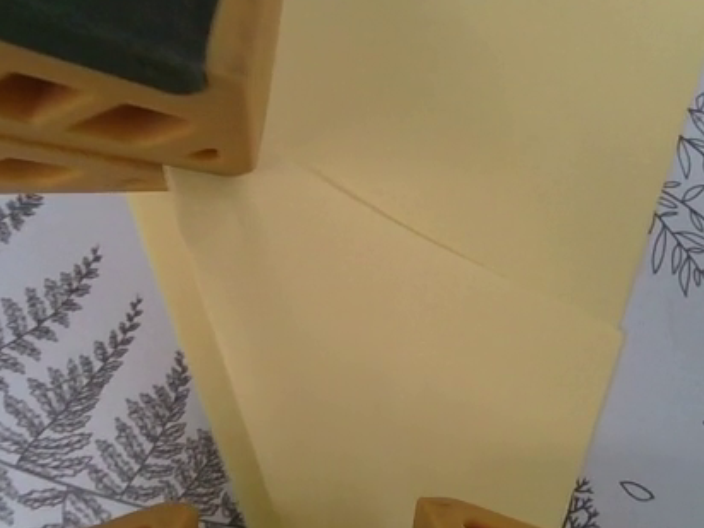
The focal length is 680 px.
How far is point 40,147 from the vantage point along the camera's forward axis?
0.221 feet

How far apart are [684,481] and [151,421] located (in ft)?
0.301

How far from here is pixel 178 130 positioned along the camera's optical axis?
68 mm

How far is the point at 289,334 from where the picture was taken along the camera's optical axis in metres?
0.117

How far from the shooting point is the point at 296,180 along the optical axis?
4.82 inches

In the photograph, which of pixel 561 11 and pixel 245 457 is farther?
pixel 561 11

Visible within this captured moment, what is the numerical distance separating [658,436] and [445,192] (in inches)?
2.20

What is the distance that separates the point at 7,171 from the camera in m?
0.079

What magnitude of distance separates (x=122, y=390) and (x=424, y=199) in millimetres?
64

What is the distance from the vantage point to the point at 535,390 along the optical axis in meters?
0.118

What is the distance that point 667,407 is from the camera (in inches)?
4.67

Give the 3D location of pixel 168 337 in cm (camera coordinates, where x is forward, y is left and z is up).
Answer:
(11.8, 3.3, -1.3)

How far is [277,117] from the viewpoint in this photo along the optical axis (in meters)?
0.125

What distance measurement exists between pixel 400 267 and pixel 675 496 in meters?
0.060

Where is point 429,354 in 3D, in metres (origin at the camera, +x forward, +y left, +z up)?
(0.117, -0.013, -0.016)

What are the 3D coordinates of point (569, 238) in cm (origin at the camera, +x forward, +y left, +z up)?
(12.4, -3.9, 0.5)

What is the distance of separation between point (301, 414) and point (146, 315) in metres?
0.033

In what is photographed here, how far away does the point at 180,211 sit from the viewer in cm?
12.1

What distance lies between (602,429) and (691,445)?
1.5cm
